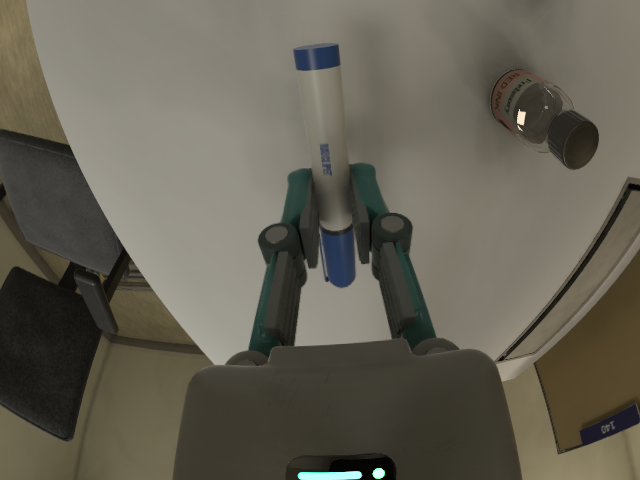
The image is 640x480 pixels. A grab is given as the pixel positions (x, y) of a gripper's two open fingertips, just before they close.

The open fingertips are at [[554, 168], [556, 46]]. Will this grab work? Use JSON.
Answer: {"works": true}

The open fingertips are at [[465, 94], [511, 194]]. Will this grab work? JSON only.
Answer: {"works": false, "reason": "misses"}

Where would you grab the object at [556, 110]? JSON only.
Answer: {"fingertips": [[518, 161], [567, 71]]}

